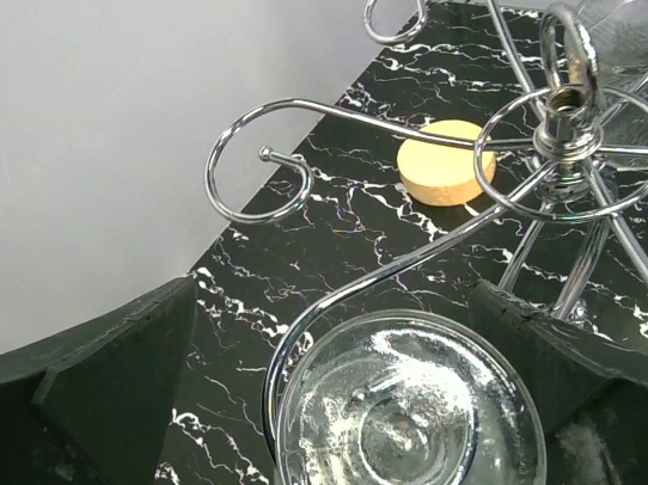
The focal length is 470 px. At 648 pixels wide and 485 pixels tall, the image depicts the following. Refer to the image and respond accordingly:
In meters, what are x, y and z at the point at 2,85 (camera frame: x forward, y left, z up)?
(0.388, 0.268, 0.131)

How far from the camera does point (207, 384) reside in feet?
1.704

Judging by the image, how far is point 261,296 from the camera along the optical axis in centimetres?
55.7

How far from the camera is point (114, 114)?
0.465 m

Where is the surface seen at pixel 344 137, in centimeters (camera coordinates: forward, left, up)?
(65.4, -3.0, 14.8)

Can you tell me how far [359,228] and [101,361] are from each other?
479 mm

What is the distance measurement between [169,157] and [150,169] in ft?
0.086

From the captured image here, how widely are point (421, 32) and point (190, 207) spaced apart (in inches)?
17.81

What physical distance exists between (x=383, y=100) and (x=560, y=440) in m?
0.630

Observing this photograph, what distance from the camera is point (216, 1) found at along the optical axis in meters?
0.499

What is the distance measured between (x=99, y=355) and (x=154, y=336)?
27 mm

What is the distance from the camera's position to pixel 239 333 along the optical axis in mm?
539

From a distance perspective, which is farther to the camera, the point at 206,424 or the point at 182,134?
the point at 182,134

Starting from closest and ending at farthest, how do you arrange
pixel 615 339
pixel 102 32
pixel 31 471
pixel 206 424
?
pixel 31 471
pixel 615 339
pixel 102 32
pixel 206 424

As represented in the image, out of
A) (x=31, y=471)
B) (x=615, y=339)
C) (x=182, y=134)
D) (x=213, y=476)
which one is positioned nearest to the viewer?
(x=31, y=471)

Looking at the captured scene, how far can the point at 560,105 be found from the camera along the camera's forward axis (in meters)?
0.152

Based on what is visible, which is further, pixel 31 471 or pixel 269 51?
pixel 269 51

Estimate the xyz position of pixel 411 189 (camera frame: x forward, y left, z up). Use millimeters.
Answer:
(539, -102, 62)

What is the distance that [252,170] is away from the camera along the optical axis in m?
0.633

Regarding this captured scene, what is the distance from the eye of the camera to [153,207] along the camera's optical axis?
0.541 metres

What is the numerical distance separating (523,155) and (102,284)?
50.6 cm

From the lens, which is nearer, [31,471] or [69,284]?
[31,471]

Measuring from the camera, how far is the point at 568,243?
0.462 metres
